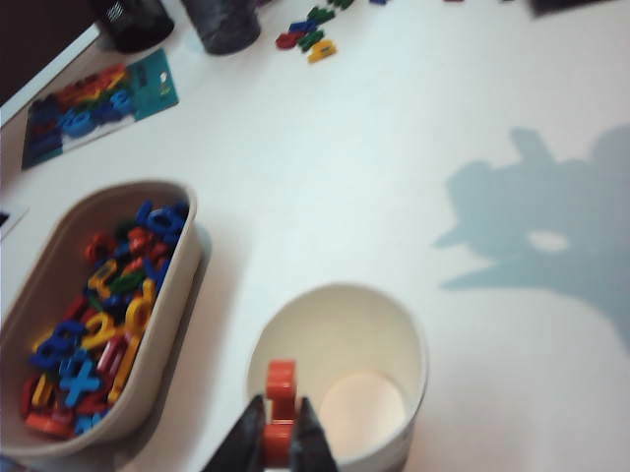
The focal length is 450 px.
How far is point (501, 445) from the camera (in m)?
0.22
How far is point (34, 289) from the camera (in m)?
0.30
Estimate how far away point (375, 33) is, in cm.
46.8
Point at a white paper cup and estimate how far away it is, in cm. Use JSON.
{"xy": [357, 348], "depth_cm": 23.1}
